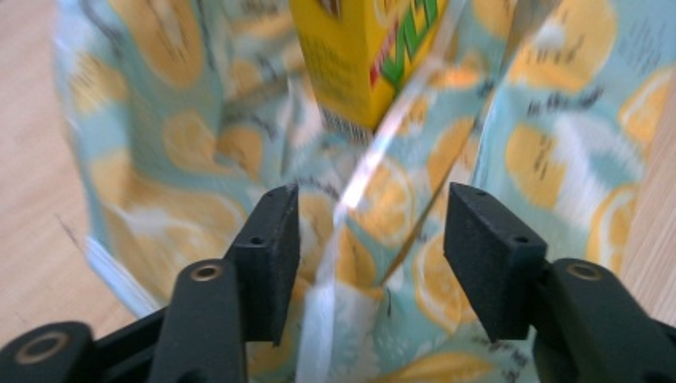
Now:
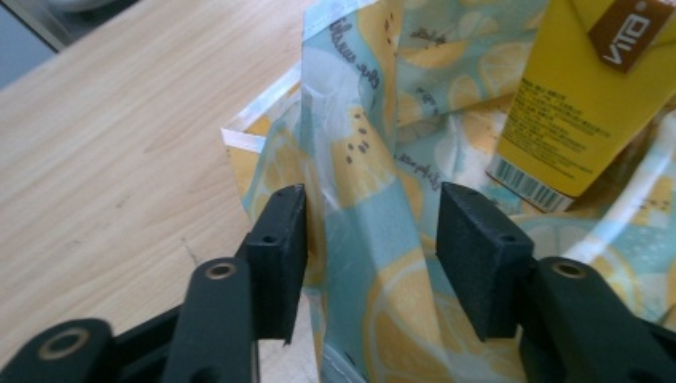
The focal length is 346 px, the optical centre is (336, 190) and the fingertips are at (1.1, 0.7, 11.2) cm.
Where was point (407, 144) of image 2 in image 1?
[257, 107]
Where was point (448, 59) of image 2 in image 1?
[280, 28]
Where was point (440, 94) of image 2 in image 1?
[276, 60]
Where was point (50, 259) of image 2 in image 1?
out of view
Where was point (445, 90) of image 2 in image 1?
[280, 55]
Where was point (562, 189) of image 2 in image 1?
[360, 122]
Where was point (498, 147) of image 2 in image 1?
[314, 96]
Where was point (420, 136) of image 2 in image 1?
[268, 99]
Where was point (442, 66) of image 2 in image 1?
[276, 34]
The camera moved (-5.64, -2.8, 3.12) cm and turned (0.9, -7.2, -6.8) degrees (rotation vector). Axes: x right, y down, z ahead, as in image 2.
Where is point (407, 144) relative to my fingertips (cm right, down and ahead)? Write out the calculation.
In image 1: (257, 107)
Lens distortion: small
With the camera's turn undone = (257, 107) rotated by (-0.9, 7.2, 6.8) degrees = (312, 108)
Disparity in x = 312 - 407 = -95 px
Pixels from centre = 312 - 336 = -24 px
Depth = (focal length · move right - pixels from centre · move ahead) / disparity = (346 · (-5.64) - (-24) · 3.12) / (-95) = (-1951.44 - (-74.88)) / (-95) = -1876.56 / (-95) = 19.8 cm
Right of the camera = (x - centre x) · depth / focal length = (407 - 336) · 19.8 / 346 = 4.1 cm
Down from the camera = (y - centre y) · depth / focal length = (144 - 190) · 19.8 / 346 = -2.6 cm
From the fingertips = (right, down, depth) - fingertips = (4.1, -2.6, 19.8) - (1.1, 0.7, 11.2) = (3.0, -3.3, 8.6) cm
Between the fingers? no
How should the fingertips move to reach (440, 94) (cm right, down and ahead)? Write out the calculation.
In image 1: (276, 60)
Lens distortion: small
With the camera's turn undone = (276, 60) rotated by (-0.9, 7.2, 6.8) degrees = (335, 64)
Disparity in x = 335 - 440 = -105 px
Pixels from centre = 335 - 336 = -1 px
Depth = (focal length · move right - pixels from centre · move ahead) / disparity = (346 · (-5.64) - (-1) · 3.12) / (-105) = (-1951.44 - (-3.12)) / (-105) = -1948.32 / (-105) = 18.6 cm
Right of the camera = (x - centre x) · depth / focal length = (440 - 336) · 18.6 / 346 = 5.6 cm
Down from the camera = (y - centre y) · depth / focal length = (94 - 190) · 18.6 / 346 = -5.2 cm
From the fingertips = (right, down, depth) - fingertips = (5.6, -5.2, 18.6) - (1.1, 0.7, 11.2) = (4.5, -5.9, 7.4) cm
Between the fingers? no
